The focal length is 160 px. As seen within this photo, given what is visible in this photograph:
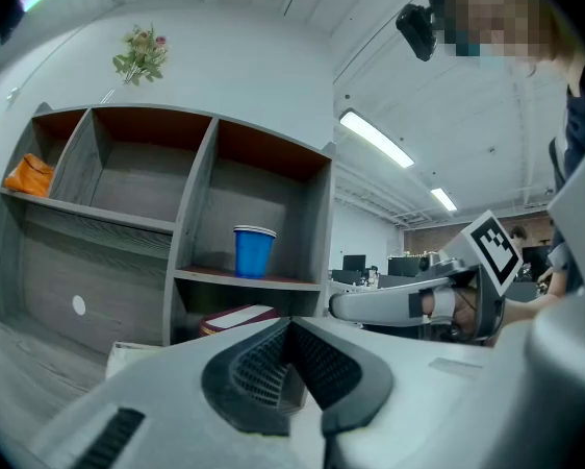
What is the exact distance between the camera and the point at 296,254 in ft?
1.359

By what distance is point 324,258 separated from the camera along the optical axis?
11.87 inches

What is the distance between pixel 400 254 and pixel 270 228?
581.1 centimetres

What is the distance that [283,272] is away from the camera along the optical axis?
395 millimetres

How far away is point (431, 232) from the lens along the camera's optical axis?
3941 mm

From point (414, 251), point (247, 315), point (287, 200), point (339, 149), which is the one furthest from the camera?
point (414, 251)

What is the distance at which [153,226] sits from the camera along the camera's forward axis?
18.4cm

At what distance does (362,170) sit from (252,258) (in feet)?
10.264

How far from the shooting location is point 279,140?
297 mm

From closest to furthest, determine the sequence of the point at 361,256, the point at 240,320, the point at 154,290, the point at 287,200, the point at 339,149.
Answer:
the point at 240,320 < the point at 154,290 < the point at 287,200 < the point at 339,149 < the point at 361,256

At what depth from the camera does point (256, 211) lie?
1.275 feet

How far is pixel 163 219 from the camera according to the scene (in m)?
0.295

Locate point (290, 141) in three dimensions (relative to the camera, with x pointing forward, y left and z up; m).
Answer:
(0.298, 0.002, 0.192)

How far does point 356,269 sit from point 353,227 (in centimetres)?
143.0

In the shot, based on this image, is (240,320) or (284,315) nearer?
(240,320)

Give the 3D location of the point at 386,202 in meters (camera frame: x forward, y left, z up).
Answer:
(3.808, -2.486, 0.856)

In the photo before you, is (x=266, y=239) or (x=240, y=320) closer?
(x=240, y=320)

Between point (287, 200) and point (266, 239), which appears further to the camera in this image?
point (287, 200)

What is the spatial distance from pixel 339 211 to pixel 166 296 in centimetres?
408.8

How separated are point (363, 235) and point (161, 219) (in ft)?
14.825

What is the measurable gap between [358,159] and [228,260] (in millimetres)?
2855

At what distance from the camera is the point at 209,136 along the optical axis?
232 millimetres

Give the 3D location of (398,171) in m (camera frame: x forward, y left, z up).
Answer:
(2.535, -1.958, 1.183)
